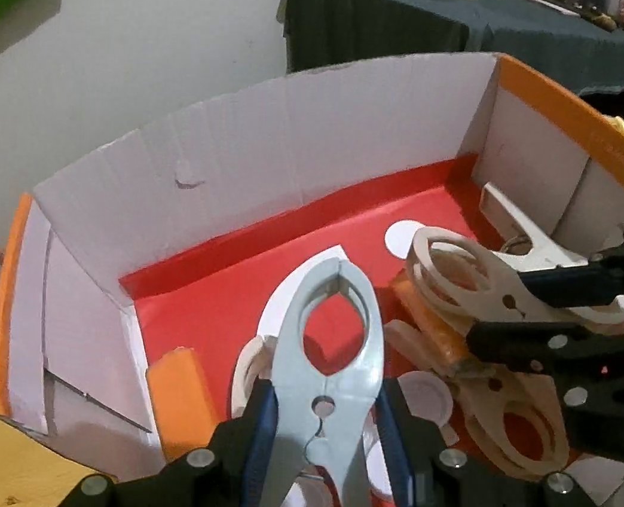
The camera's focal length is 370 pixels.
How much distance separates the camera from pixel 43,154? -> The range from the camera to pixel 43,154 is 834mm.
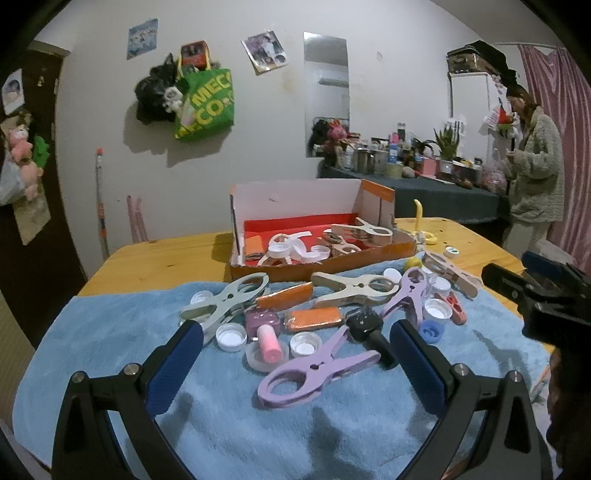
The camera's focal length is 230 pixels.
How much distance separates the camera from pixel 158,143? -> The range from the camera to pixel 158,143 is 1012mm.
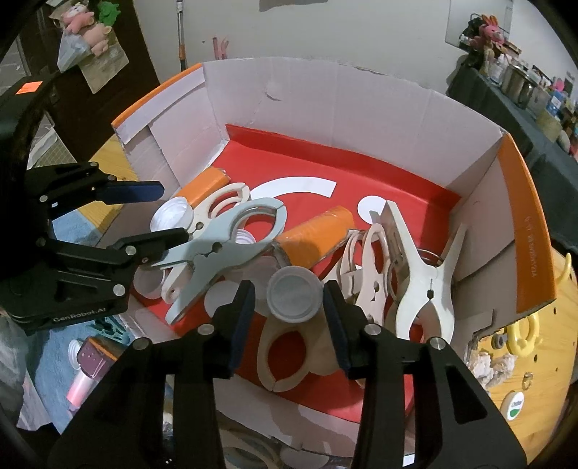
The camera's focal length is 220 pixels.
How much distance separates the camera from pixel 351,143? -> The range from the camera to pixel 351,143 is 182mm.
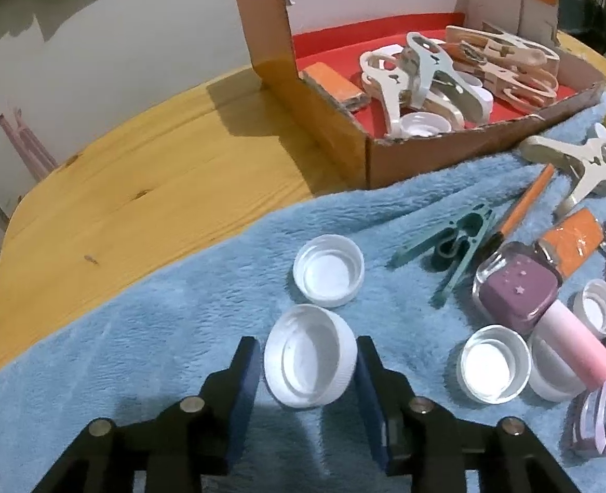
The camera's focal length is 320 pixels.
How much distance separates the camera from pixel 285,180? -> The range from the camera to pixel 285,180 is 195mm.
